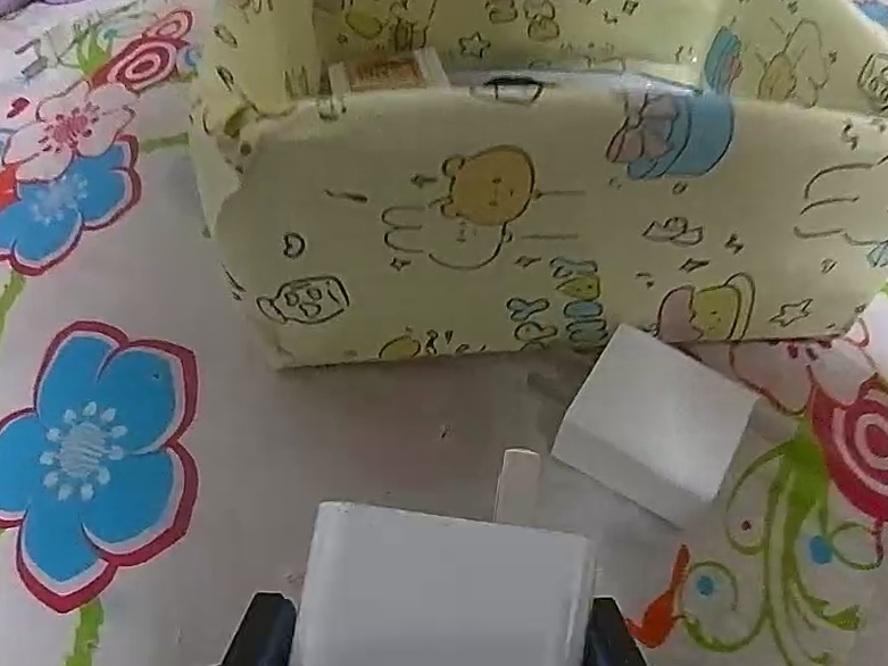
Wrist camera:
In the picture, is moving to the small white block located at (x=653, y=431) from the centre a move towards or away from the left edge? away from
If every pixel's y were replaced by height minus y, which side would the small white block located at (x=653, y=431) land on, right or left? right
The small white block located at (x=653, y=431) is bigger than the yellow cartoon-printed storage box located at (x=533, y=227) in real life: false or true? false
